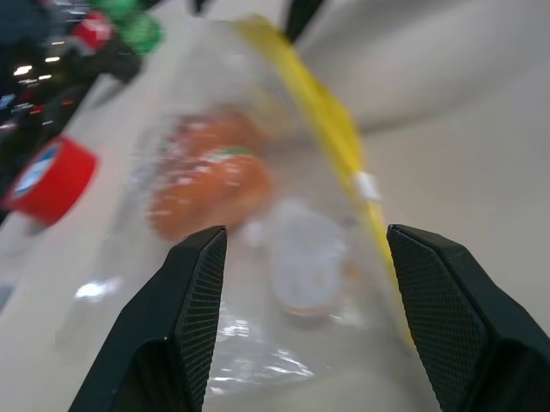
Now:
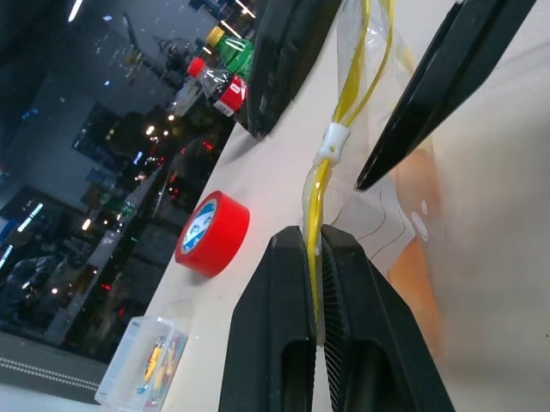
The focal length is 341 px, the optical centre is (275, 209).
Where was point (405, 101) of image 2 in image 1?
moved
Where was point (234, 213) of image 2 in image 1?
[79, 160]
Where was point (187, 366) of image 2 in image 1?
[7, 317]
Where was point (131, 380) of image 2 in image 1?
out of view
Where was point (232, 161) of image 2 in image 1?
[94, 108]
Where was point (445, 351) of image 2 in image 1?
hidden
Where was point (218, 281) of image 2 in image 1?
[56, 231]
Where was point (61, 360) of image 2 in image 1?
out of view
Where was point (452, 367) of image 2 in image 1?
hidden
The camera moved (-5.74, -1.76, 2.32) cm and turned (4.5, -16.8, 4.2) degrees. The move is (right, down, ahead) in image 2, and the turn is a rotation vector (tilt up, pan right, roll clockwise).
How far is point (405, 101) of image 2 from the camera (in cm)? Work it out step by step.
In image 1: it moved, so can't triangulate
Depth by eye ≈ 9.0 cm
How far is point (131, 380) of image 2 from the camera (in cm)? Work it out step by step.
In image 1: out of view, so can't triangulate
Depth by eye ≈ 42.4 cm
